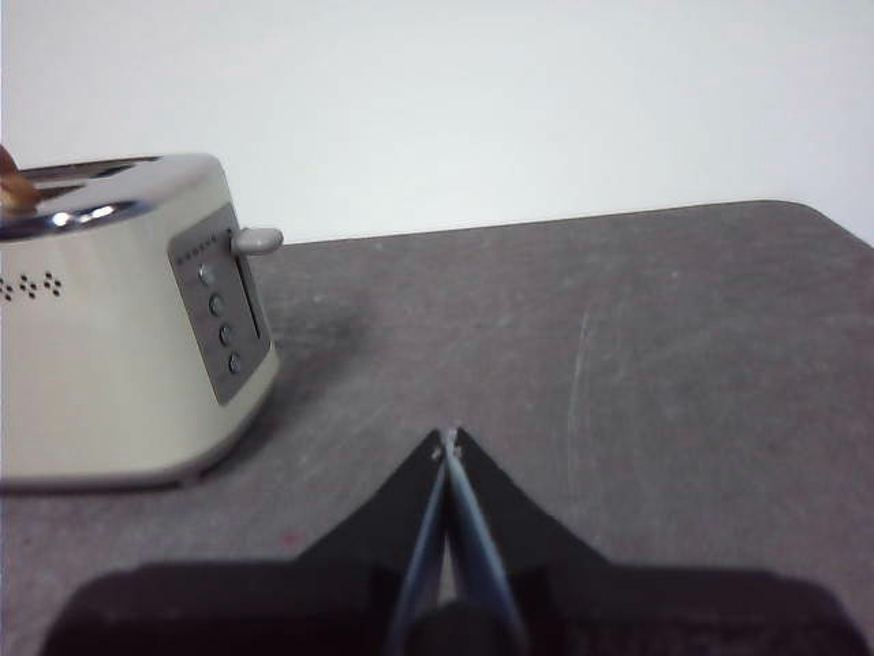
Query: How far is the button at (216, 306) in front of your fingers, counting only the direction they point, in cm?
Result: roughly 25.1 cm
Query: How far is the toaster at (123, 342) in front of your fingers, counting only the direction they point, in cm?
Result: roughly 20.2 cm
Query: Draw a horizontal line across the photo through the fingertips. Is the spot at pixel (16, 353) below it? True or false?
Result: false
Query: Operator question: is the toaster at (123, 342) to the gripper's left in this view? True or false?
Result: true
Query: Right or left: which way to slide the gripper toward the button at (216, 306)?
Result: left
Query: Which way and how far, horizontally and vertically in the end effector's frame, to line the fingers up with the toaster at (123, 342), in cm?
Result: 17.4 cm to the left and 5.6 cm down
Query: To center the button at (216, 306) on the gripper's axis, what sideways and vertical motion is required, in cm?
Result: 14.1 cm to the left and 5.3 cm down
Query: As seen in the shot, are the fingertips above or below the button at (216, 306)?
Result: below
